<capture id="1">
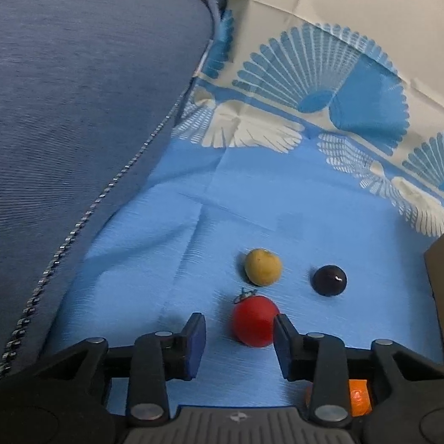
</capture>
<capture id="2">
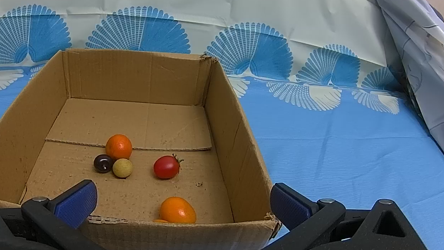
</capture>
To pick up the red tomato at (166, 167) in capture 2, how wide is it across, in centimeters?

3.5 centimetres

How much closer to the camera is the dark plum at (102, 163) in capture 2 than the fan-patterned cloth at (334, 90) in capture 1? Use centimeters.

5.7 centimetres

